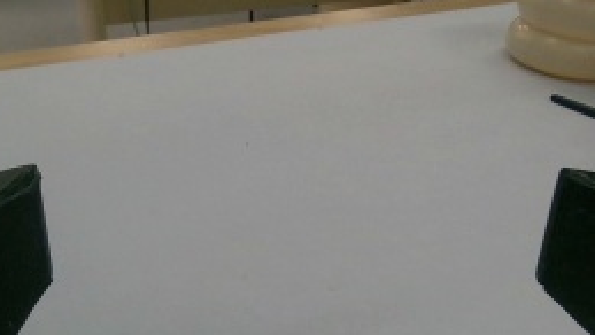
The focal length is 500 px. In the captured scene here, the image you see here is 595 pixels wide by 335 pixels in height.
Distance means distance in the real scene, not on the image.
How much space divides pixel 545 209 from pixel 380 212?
0.295ft

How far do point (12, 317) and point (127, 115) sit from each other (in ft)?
0.887

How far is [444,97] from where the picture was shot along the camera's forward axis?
0.390 metres

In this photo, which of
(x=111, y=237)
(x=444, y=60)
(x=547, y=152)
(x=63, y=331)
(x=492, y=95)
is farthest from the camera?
(x=444, y=60)

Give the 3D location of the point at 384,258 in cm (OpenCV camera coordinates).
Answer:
(4.0, 4.2, 23.7)

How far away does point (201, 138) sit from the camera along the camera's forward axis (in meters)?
0.313

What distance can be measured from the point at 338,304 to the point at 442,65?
0.294 meters

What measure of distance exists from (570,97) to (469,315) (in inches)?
10.39

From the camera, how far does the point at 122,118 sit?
1.067 feet

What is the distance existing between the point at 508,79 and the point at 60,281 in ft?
1.221

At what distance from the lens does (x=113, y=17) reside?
151.4 cm

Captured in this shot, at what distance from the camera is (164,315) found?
19.7 cm

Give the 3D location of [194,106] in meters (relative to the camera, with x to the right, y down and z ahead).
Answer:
(-0.073, -0.043, 0.348)

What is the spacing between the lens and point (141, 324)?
192mm

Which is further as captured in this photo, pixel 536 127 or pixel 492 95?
pixel 492 95

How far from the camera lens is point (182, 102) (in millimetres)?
353

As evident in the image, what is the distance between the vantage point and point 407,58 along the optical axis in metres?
0.454

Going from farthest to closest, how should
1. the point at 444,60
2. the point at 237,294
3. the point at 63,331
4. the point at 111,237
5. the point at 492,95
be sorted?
the point at 444,60, the point at 492,95, the point at 111,237, the point at 237,294, the point at 63,331

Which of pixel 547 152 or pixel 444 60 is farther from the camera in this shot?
pixel 444 60

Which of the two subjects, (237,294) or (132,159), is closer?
(237,294)

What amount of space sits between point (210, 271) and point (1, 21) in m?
2.809

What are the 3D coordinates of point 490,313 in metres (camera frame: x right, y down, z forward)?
(0.080, 0.061, 0.216)

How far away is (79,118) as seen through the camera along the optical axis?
1.057 feet
